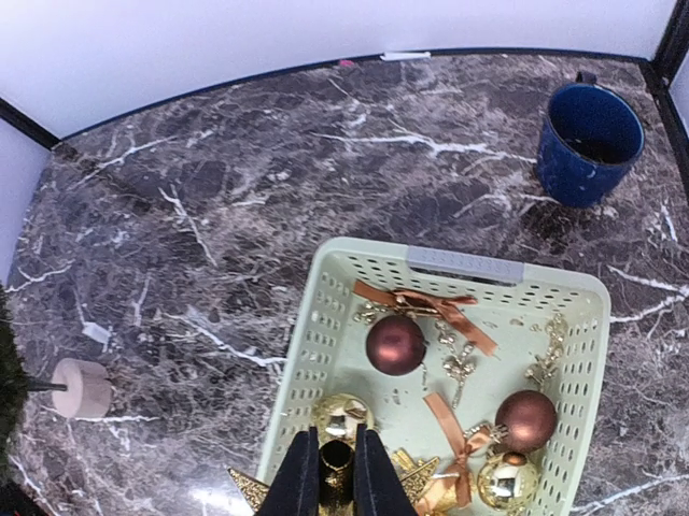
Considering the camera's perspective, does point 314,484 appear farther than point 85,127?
No

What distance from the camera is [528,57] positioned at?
362 mm

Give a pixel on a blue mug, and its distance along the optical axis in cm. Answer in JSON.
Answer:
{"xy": [591, 133], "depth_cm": 28.3}

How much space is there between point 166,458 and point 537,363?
385mm

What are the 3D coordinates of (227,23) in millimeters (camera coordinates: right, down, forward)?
(-146, -322, 418)

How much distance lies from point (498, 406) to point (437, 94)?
32.9cm

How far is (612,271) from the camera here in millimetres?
268

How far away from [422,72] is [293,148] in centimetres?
18.2

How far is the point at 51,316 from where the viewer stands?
1.546 feet

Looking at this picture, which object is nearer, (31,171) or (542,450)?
(542,450)

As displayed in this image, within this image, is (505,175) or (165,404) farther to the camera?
(165,404)

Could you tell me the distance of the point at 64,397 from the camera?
0.35 metres

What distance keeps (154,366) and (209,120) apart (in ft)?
1.11

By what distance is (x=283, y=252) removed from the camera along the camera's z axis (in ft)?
1.23

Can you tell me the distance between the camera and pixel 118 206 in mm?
486

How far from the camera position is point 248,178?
0.42 meters

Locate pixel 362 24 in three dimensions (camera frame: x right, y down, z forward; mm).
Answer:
(35, -303, 409)

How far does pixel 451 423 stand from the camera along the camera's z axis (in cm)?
27.0

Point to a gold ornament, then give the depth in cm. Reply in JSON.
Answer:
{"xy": [245, 487], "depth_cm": 9.2}
